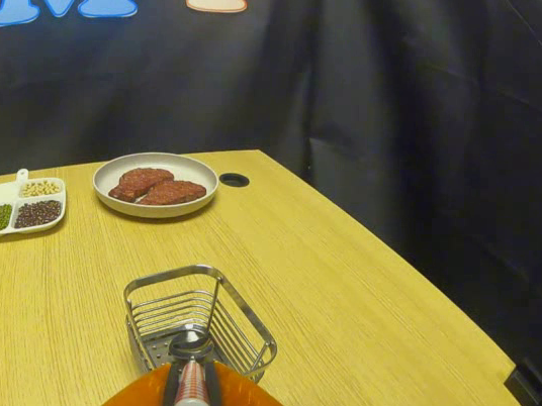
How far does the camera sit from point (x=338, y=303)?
Its depth is about 35.1 cm.
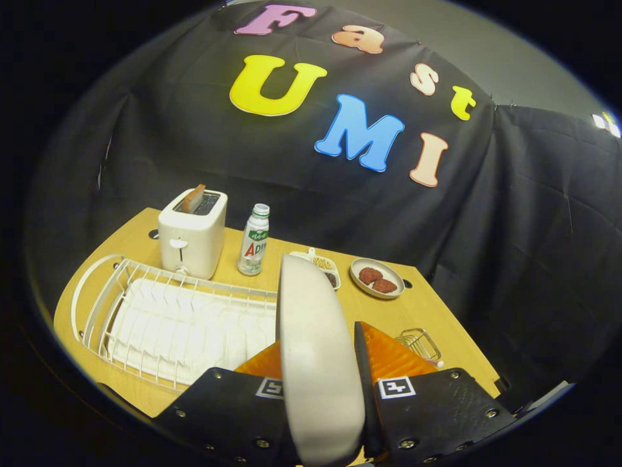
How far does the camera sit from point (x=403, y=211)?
Its depth is about 96.0 cm.
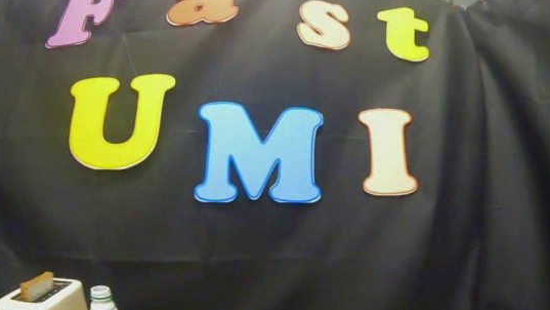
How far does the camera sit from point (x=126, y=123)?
Its depth is about 90.1 cm.
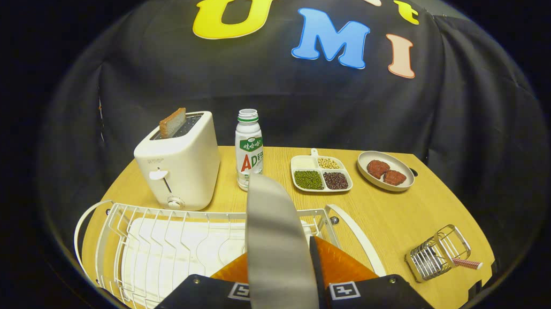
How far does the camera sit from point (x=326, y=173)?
Its depth is about 45.9 cm.
